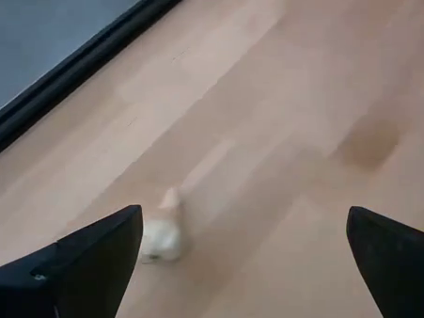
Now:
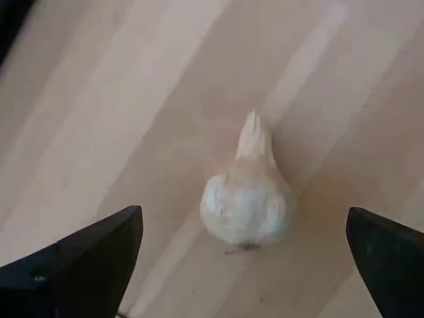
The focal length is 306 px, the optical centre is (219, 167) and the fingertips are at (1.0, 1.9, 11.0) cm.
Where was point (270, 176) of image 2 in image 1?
[175, 219]
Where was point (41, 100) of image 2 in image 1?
[42, 160]
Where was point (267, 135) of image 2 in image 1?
[179, 201]
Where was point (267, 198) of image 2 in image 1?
[171, 230]
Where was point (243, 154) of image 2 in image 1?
[163, 208]
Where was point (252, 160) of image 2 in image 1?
[167, 211]
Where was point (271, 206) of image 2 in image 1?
[172, 235]
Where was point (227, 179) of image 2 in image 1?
[152, 216]
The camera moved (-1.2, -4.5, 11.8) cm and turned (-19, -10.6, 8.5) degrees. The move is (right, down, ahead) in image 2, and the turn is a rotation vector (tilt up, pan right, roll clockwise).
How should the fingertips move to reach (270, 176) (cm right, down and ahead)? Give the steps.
In image 1: (175, 219)
Lens distortion: small
With the camera's turn undone = (175, 219) rotated by (19, 10.6, -8.5) degrees = (233, 118)
Shift in y = 118 - 176 = -58 px
Pixels from centre = 118 - 167 = -49 px
Depth = (focal length * move down - pixels from centre * move ahead) / shift = (306 * (-4.5) - (-49) * 11.8) / (-58) = (-1377 - (-578.2)) / (-58) = -798.8 / (-58) = 13.8 cm
Right of the camera = (x - centre x) * depth / focal length = (270 - 219) * 13.8 / 306 = 2.3 cm
Down from the camera = (y - centre y) * depth / focal length = (176 - 167) * 13.8 / 306 = 0.4 cm
Offset = (right, down, depth) - fingertips = (2.3, 0.4, 13.8) - (1.0, 1.9, 11.0) = (1.3, -1.5, 2.8) cm
Would closing now pinch that exact spot? no
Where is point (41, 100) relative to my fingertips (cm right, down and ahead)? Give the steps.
In image 1: (42, 160)
Lens distortion: small
With the camera's turn undone = (42, 160) rotated by (19, 10.6, -8.5) degrees = (98, 81)
Shift in x = 98 - 41 = 57 px
Pixels from centre = 98 - 219 = -121 px
Depth = (focal length * move right - pixels from centre * move ahead) / shift = (306 * (-1.2) - (-121) * 11.8) / 57 = (-367.2 - (-1427.8)) / 57 = 1060.6 / 57 = 18.6 cm
Right of the camera: about -11.0 cm
Down from the camera: about -4.1 cm
Offset = (right, down, depth) - fingertips = (-11.0, -4.1, 18.6) - (1.0, 1.9, 11.0) = (-12.0, -6.0, 7.6) cm
Would closing now pinch that exact spot? no
